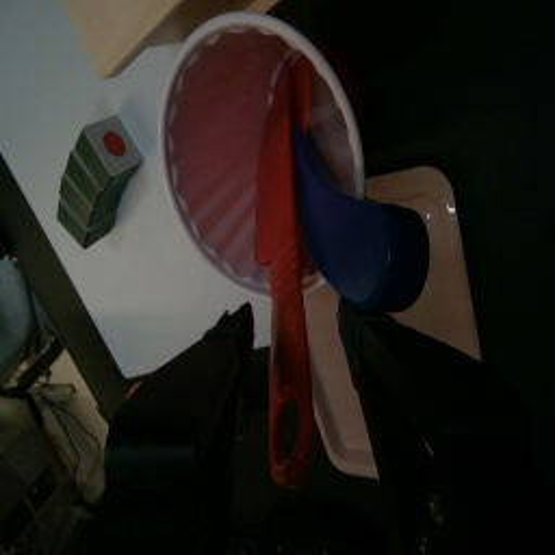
### Is the blue knife at column 347, row 228 out past 2 in from the camera? Yes or no?
yes

### Not the pixel distance, the real one: how far is the cup at column 220, row 176 from the blue knife at column 347, row 228? In inches, please. Digits only.
4.3

### What's the depth to the red knife at column 282, row 263? In inches, please. Digits only.
5.8

### what depth is the spot at pixel column 102, row 248 at
In inches, please. Digits only.
14.7

### Please identify which of the cup at column 220, row 176 and the spot at pixel column 66, row 174 is nearest the camera.
cup at column 220, row 176

### How far does the camera sit from the spot at pixel column 380, row 508? In inches, please. Digits only.
14.2

### Along the viewing direction, how far away is the spot at pixel column 536, row 87? In inches, please. Digits only.
7.3

